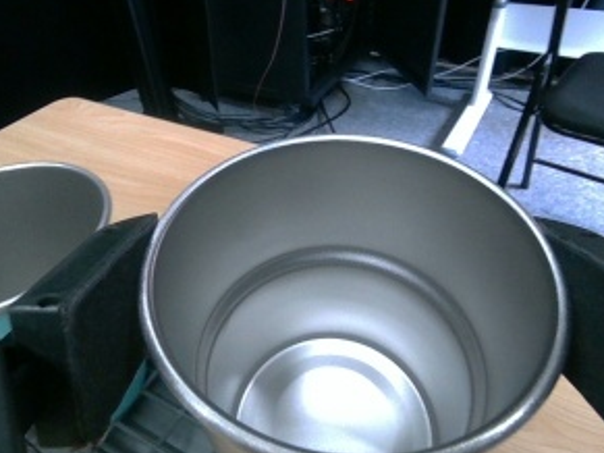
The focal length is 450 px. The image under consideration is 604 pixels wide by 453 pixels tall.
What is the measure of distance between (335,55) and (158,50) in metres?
0.737

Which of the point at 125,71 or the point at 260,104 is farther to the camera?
the point at 260,104

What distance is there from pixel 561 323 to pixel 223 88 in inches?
65.80

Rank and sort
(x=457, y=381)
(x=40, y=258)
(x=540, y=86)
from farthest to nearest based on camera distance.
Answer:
(x=540, y=86), (x=40, y=258), (x=457, y=381)

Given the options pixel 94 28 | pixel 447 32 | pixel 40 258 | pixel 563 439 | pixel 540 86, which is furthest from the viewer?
pixel 447 32

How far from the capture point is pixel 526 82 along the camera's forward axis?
1.879 meters

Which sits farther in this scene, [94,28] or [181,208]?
[94,28]

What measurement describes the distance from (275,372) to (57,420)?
0.075 meters

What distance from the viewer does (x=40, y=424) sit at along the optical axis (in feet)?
0.211

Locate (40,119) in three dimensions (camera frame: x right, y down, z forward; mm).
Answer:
(-332, -136, 563)

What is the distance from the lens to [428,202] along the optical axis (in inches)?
4.18

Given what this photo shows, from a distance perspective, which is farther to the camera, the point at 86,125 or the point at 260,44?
the point at 260,44

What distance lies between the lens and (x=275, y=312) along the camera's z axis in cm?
12.9

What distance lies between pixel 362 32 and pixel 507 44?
0.658 m

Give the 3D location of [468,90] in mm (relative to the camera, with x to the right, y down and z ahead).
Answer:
(691, -567, 1878)

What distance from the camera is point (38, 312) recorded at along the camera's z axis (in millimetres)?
59

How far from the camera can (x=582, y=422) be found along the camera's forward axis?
0.863 feet

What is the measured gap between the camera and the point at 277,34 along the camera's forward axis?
147.8 centimetres

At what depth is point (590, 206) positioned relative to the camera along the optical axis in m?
1.288

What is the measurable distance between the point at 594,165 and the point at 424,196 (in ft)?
5.293

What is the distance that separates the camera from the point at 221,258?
0.106 m

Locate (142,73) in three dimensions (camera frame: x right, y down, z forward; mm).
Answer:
(-529, -506, 1474)

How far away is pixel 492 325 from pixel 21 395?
0.088 metres
